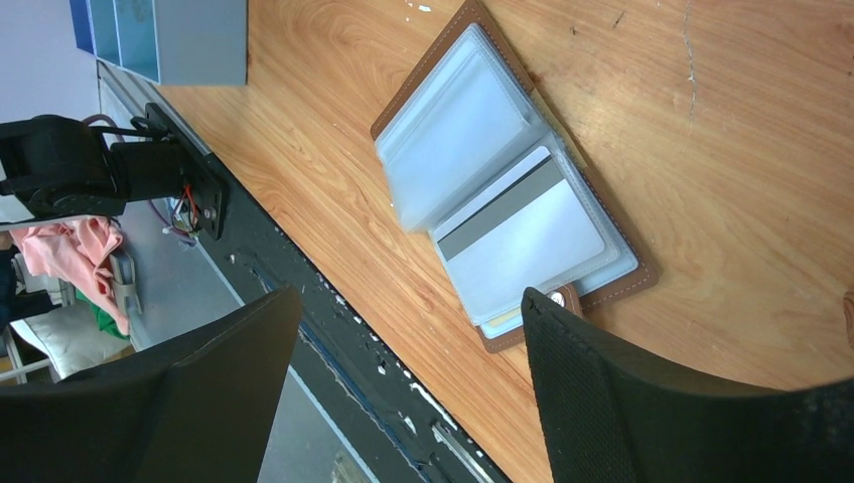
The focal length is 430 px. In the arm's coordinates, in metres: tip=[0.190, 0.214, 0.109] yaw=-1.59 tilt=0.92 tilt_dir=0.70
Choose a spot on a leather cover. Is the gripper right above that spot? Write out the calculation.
Leather cover: at (452, 32)
Spot straight below the gripper: (524, 250)
Offset right in the image ≈ -0.050 m
Offset up in the image ≈ 0.106 m
Image right, in the arm's axes = (cos(yaw), sin(yaw)) = (cos(-1.59), sin(-1.59)) = (-0.019, -1.000)
Image up, in the arm's axes = (-sin(yaw), cos(yaw)) = (1.000, -0.019)
Move = offset right × image right + offset up × image up = -0.050 × (-0.019, -1.000) + 0.106 × (1.000, -0.019) = (0.107, 0.048) m
Target = tip + move = (0.190, 0.214) + (0.107, 0.048) = (0.297, 0.262) m
Distance to move = √(0.107² + 0.048²) = 0.117 m
Lined up (within 0.02 m)? 0.117 ≥ 0.02, so no
